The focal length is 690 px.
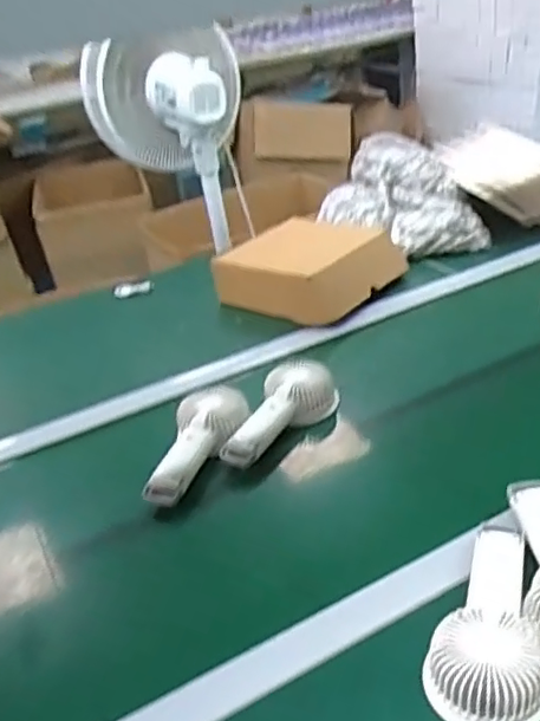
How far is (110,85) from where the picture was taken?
4.844 feet

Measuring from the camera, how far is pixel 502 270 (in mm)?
1066

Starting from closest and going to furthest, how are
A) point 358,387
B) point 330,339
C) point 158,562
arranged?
point 158,562 < point 358,387 < point 330,339

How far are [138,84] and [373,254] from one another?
2.512 ft

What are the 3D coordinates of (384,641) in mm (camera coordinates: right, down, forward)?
(88, 215, 508)

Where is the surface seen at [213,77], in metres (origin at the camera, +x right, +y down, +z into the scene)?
(-0.109, -0.557, 1.439)

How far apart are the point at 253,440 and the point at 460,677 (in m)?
0.351

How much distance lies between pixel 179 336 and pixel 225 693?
0.642 m

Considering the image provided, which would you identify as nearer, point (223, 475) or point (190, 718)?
point (190, 718)

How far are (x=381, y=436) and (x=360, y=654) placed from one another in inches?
12.30

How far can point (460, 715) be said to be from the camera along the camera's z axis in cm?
44.3

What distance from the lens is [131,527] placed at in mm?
678

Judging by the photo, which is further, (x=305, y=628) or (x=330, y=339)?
(x=330, y=339)

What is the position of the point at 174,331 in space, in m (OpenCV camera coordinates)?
(-0.144, -0.042, 1.071)

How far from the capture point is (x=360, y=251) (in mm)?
1070

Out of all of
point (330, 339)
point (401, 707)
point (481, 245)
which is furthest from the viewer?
point (481, 245)

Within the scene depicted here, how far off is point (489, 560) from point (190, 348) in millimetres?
614

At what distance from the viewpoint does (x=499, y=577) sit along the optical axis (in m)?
0.528

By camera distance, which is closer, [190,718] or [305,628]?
[190,718]

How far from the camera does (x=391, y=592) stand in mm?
564

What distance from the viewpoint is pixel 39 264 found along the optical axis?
110.87 inches

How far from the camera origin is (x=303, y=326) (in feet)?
3.213

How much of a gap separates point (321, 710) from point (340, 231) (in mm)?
811
